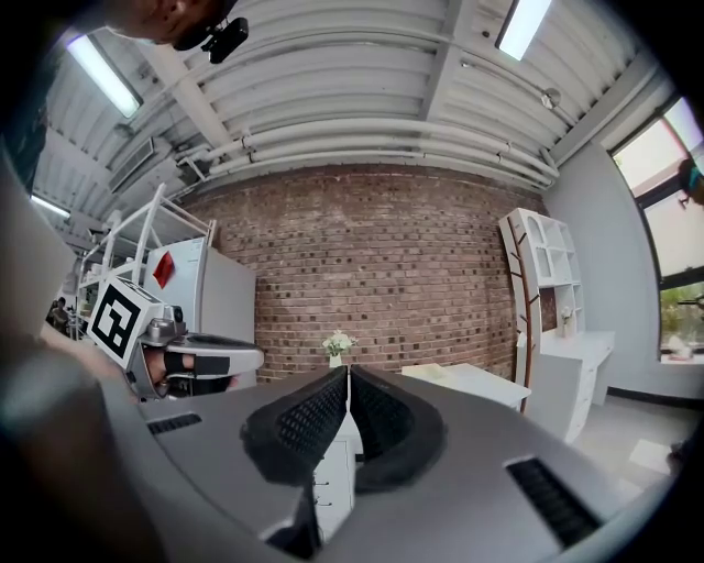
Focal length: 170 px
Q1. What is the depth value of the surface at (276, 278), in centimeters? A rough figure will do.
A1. Depth: 118 centimeters.

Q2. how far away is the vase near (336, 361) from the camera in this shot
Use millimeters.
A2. 915 millimeters, roughly.

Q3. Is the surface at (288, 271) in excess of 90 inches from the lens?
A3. no

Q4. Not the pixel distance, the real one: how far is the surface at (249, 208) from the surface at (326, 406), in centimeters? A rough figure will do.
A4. Straight line: 170 centimeters.

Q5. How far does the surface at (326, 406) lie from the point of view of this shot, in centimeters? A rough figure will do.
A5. It's roughly 8 centimeters from the lens.

